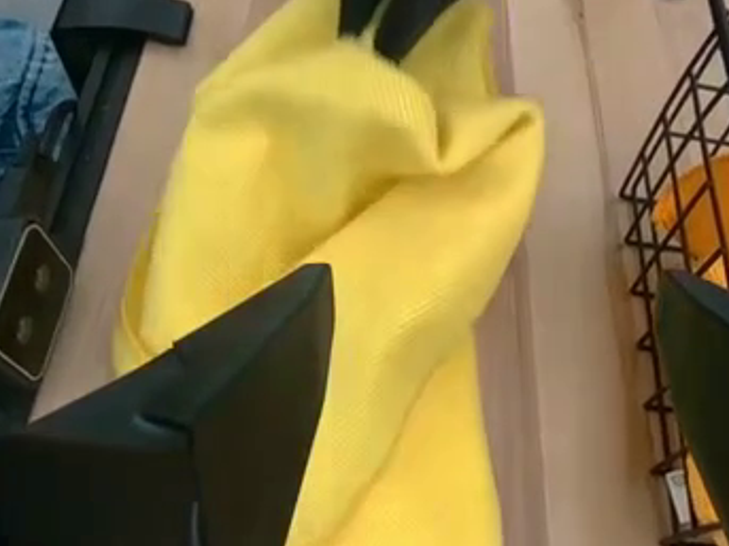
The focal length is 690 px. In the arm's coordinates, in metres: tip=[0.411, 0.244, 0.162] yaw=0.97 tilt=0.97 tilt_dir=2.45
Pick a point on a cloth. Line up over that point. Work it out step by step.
Cloth: pixel (360, 162)
Where the gripper would land: (412, 478)
Offset right in the image ≈ -0.026 m
Offset up in the image ≈ 0.087 m
Image right, in the arm's axes = (cos(yaw), sin(yaw)) = (cos(0.97), sin(0.97)) = (0.565, 0.825)
Image up, in the arm's axes = (-sin(yaw), cos(yaw)) = (-0.825, 0.565)
Move = offset right × image right + offset up × image up = -0.026 × (0.565, 0.825) + 0.087 × (-0.825, 0.565) = (-0.086, 0.028) m
New position = tip + move = (0.411, 0.244) + (-0.086, 0.028) = (0.325, 0.272) m
Length of the move = √((-0.086)² + 0.028²) = 0.090 m
Already lined up (within 0.02 m)? 0.090 ≥ 0.02, so no
